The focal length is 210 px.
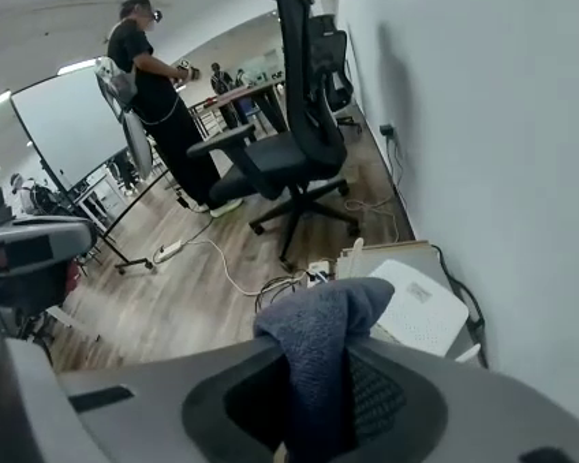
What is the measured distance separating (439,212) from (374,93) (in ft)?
3.33

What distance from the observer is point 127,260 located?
5.612 feet

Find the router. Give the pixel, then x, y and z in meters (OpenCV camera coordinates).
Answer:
(421, 307), at (0.210, 0.126, 0.281)

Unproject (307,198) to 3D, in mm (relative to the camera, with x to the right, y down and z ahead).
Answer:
(99, -181, 1118)

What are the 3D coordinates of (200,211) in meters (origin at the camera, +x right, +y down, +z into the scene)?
(-0.887, -0.200, 1.989)

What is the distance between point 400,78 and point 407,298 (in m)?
0.67

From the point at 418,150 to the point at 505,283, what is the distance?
0.48 meters

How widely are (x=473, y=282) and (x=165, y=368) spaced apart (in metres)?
0.49

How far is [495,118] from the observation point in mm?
175

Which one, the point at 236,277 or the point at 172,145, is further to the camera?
the point at 172,145

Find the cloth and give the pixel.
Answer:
[316, 351]

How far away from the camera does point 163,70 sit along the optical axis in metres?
1.10

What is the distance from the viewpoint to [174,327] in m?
1.05

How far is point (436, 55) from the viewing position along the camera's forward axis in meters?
0.27

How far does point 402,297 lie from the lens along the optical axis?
30.6 centimetres

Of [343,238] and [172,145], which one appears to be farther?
[172,145]

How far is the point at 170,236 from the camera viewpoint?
183.9cm

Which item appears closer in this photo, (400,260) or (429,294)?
(429,294)

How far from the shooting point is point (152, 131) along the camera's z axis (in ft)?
4.36
